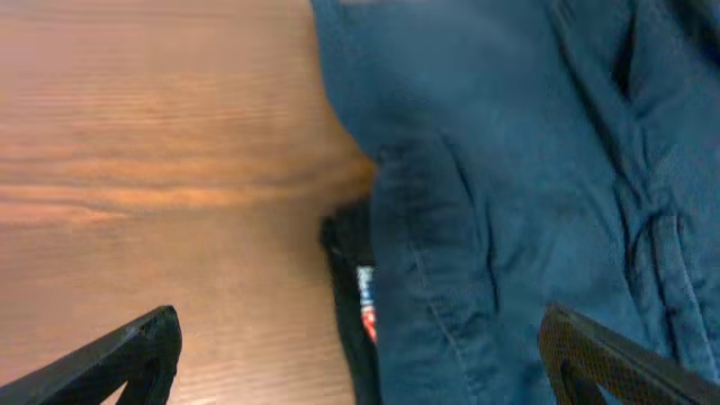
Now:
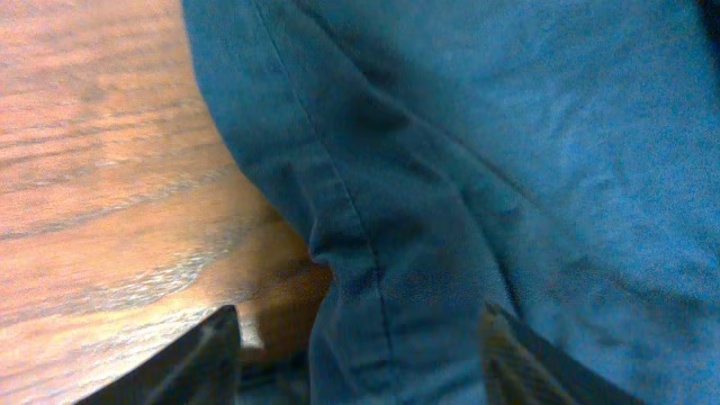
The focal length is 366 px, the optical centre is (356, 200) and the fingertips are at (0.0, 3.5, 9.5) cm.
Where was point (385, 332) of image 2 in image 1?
[402, 211]
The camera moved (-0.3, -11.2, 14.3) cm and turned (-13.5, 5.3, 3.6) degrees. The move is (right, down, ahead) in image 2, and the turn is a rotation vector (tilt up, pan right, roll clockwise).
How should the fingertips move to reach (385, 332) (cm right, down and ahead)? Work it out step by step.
In image 1: (402, 211)
Lens distortion: small
Corrected for the turn = (402, 211) rotated by (13.5, -5.3, -3.6) degrees = (366, 122)
Parallax in y = 122 - 332 = -210 px
Pixels from centre = 122 - 200 = -78 px
Depth = (focal length · move down - pixels from centre · move ahead) / parallax = (366 · (-11.2) - (-78) · 14.3) / (-210) = (-4099.2 - (-1115.4)) / (-210) = -2983.8 / (-210) = 14.2 cm
Right of the camera = (x - centre x) · depth / focal length = (385 - 356) · 14.2 / 366 = 1.1 cm
Down from the camera = (y - centre y) · depth / focal length = (332 - 200) · 14.2 / 366 = 5.1 cm
From the fingertips = (right, down, depth) - fingertips = (1.1, 5.1, 14.2) - (0.0, 3.5, 9.5) = (1.1, 1.6, 4.7) cm
Between the fingers? no
